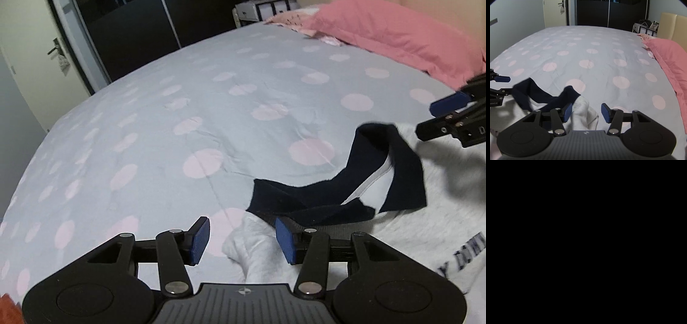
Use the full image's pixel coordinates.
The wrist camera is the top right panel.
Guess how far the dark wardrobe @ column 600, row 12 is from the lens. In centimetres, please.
165.8
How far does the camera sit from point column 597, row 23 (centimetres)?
186.2
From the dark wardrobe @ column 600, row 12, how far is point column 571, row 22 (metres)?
0.772
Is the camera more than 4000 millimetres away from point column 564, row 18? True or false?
false
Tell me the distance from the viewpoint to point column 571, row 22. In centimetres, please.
194.2
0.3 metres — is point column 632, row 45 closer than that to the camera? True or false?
false
